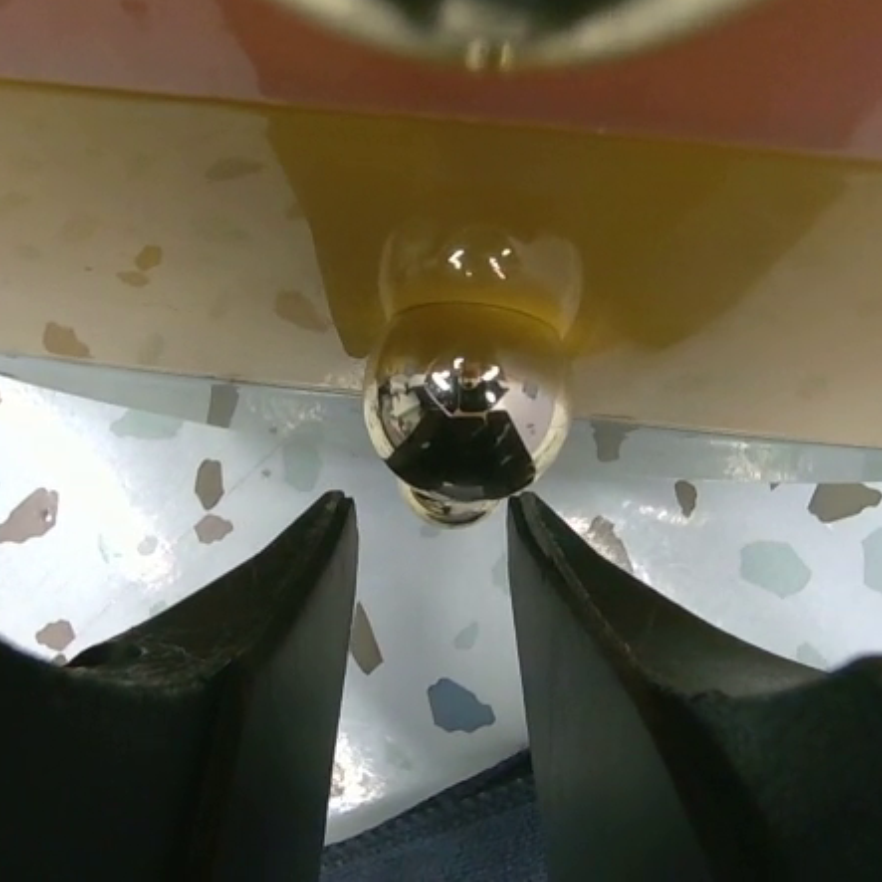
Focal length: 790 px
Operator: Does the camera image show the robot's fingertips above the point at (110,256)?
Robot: no
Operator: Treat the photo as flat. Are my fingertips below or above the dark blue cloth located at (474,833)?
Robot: above
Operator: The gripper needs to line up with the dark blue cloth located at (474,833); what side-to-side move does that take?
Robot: 11 mm right
